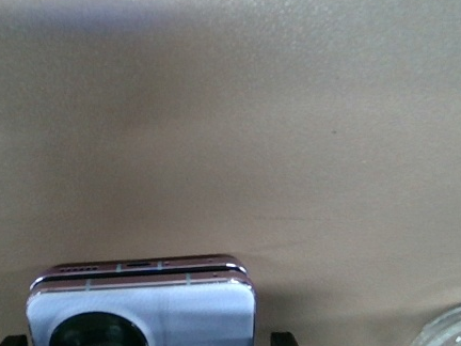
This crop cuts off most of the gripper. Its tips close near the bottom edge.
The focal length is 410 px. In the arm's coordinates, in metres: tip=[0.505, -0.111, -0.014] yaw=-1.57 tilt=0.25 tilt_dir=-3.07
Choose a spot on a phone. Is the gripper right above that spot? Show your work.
Phone: at (142, 343)
Where the gripper would land: (150, 341)
Offset right in the image ~ -0.002 m
Offset up in the image ~ 0.015 m
Image right, in the arm's axes = (cos(yaw), sin(yaw)) = (cos(-1.57), sin(-1.57)) = (0.001, -1.000)
Image up, in the arm's axes = (-sin(yaw), cos(yaw)) = (1.000, 0.001)
Move = offset right * image right + offset up * image up = -0.002 * (0.001, -1.000) + 0.015 * (1.000, 0.001) = (0.015, 0.002) m
Target = tip + move = (0.505, -0.111) + (0.015, 0.002) = (0.520, -0.109) m
Length of the move = sqrt(0.015**2 + 0.002**2) = 0.015 m
Lined up (within 0.02 m)? 0.015 < 0.02, so yes
